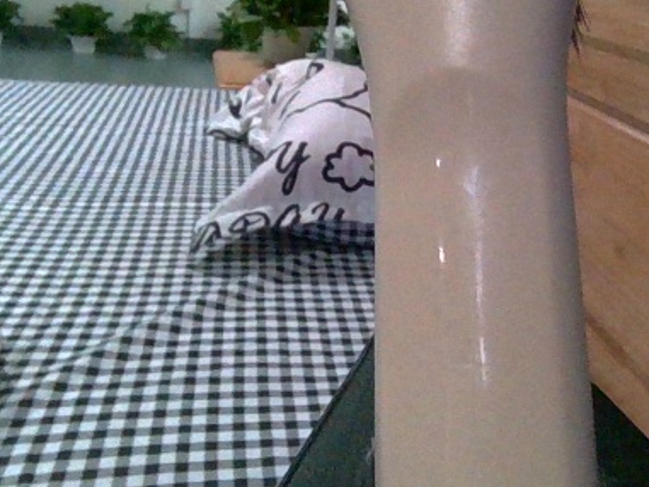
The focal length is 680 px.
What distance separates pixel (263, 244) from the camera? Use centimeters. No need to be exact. 91 cm
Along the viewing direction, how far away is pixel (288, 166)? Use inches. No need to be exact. 33 in
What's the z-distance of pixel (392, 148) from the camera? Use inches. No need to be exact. 3 in
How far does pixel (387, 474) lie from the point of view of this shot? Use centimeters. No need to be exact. 7 cm
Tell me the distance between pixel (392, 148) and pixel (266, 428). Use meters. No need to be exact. 0.54 m
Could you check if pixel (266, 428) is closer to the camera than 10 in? no
